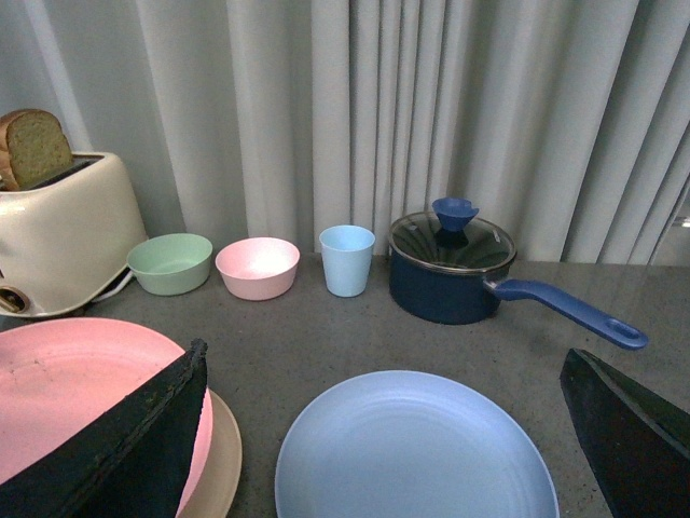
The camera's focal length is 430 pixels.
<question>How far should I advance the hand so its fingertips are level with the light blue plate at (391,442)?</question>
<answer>7.1 in</answer>
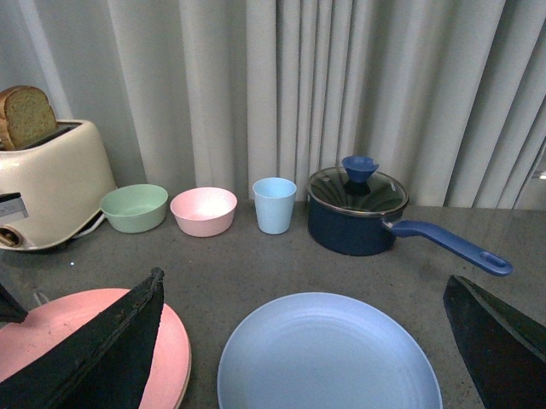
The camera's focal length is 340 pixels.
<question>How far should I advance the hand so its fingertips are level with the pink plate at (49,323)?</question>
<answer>7.8 in</answer>
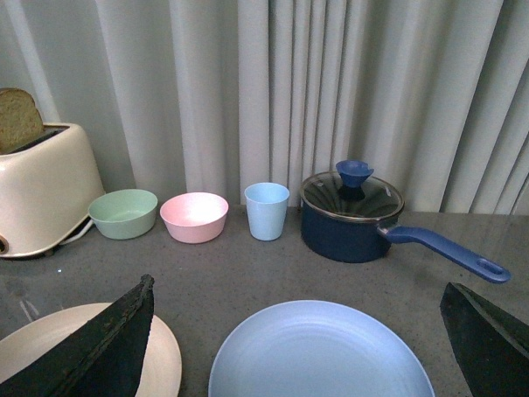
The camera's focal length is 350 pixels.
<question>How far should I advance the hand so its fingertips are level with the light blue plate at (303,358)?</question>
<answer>7.2 in</answer>
